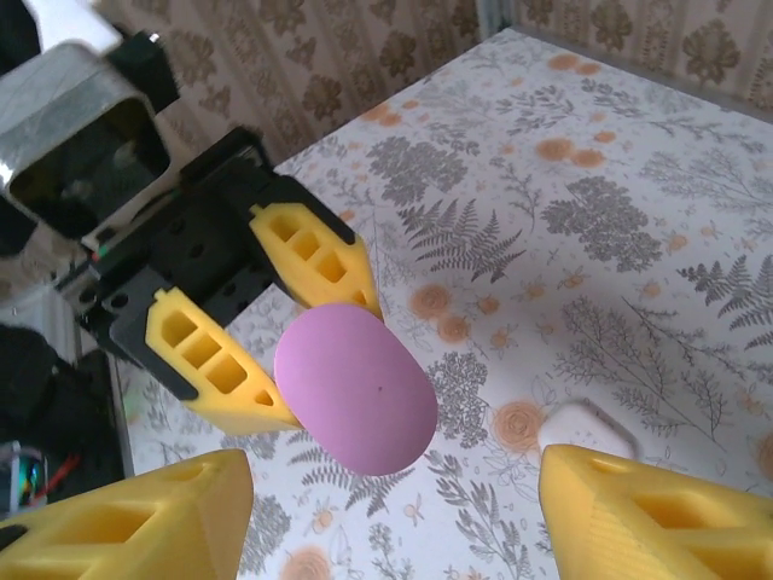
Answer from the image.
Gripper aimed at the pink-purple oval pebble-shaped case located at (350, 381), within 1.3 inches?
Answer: yep
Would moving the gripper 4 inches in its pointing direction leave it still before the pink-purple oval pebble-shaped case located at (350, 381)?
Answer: nope
